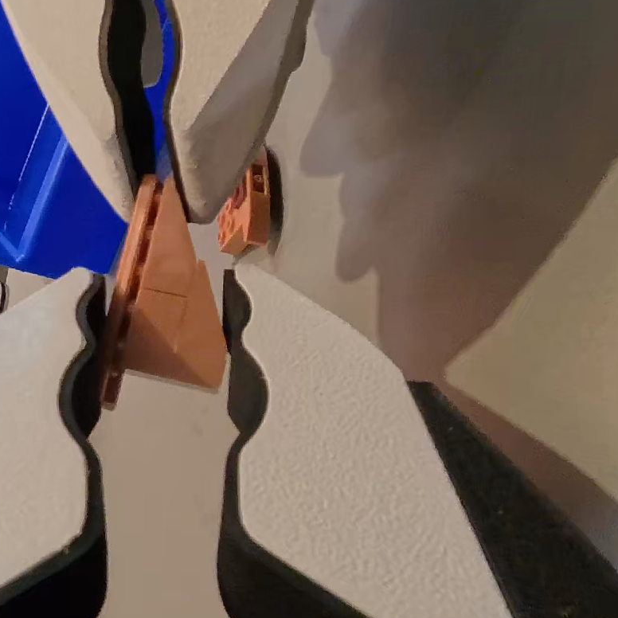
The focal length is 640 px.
The depth at the thin plate at (169, 318) is 11.9 centimeters.
The image puts the surface at (119, 467) at a depth of 25.5 centimeters.
The surface at (560, 56) has a depth from the camera of 16.7 centimeters.
Comparing how far the surface at (198, 565) and the surface at (287, 575) are from the camera, the farther is the surface at (198, 565).
The depth at the surface at (423, 41) is 20.3 centimeters.
The estimated depth of the surface at (474, 79) from the camera is 18.4 centimeters.
The image puts the surface at (214, 323) at a depth of 12.0 centimeters.
